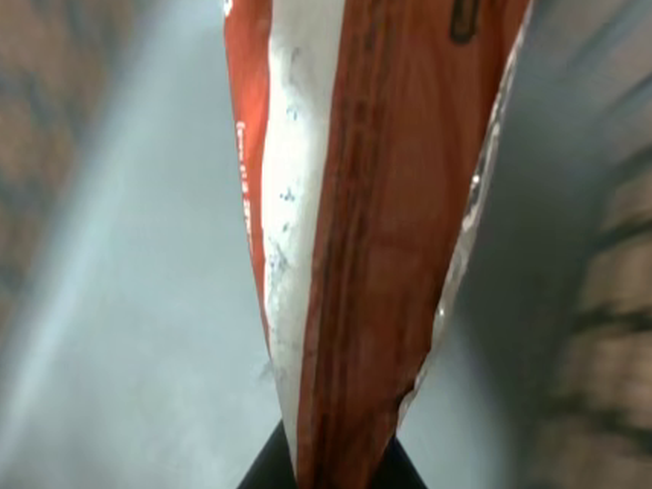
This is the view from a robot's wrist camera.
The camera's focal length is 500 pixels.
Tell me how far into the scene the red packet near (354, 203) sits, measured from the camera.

5.8cm

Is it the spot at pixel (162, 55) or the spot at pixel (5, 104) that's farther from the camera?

the spot at pixel (162, 55)

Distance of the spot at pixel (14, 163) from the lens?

18.5cm

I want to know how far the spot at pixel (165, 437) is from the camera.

21.8cm

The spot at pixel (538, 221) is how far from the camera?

21.6cm

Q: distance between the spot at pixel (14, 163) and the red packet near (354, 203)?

17.7cm

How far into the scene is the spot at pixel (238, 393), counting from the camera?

21.8cm

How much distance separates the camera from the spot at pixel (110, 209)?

22.9cm

